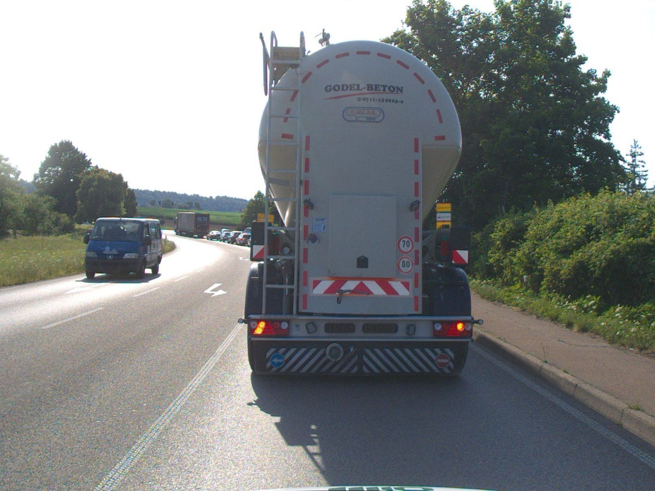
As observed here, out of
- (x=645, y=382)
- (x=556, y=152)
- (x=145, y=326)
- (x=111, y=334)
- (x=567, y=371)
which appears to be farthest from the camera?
(x=556, y=152)

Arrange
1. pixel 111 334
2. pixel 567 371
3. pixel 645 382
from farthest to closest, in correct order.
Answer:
1. pixel 111 334
2. pixel 567 371
3. pixel 645 382

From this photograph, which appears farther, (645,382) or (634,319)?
(634,319)

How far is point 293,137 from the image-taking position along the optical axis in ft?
24.5

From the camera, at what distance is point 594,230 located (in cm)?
1412

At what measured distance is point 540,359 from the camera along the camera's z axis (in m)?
8.07

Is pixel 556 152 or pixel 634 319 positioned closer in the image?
pixel 634 319

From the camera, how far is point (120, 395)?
655cm

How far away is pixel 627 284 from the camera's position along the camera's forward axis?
1176 centimetres

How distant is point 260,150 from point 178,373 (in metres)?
2.64

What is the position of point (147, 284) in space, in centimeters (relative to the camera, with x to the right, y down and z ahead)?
(-576, 118, 2134)

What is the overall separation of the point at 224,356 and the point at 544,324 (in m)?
6.15

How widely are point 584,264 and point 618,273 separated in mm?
1016

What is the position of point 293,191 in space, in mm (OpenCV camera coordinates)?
(-420, -627, 8099)

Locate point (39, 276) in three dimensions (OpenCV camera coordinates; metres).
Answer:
(-9.47, 0.97, 22.06)

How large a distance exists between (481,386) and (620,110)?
22.8 metres

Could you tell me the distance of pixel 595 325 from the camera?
10.4m

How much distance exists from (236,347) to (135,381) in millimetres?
2408

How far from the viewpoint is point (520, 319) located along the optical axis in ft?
40.7

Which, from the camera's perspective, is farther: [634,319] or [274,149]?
[634,319]

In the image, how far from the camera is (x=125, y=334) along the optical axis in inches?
421

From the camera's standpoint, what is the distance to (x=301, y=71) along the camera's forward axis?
7450mm

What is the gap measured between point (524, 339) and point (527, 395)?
3181mm
